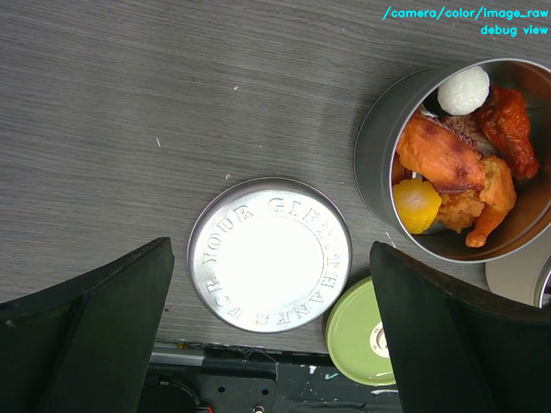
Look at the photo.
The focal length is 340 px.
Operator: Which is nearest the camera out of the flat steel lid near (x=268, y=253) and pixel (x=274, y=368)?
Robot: the flat steel lid near (x=268, y=253)
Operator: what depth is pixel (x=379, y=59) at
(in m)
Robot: 0.249 m
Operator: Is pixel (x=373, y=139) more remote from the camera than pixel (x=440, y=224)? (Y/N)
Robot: N
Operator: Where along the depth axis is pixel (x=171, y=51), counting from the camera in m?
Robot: 0.231 m
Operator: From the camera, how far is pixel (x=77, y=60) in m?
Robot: 0.225 m
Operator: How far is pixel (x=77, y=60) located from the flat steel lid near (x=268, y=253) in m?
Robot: 0.191 m
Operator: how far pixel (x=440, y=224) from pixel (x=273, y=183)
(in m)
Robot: 0.142 m
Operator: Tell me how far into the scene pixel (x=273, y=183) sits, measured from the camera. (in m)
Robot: 0.256 m
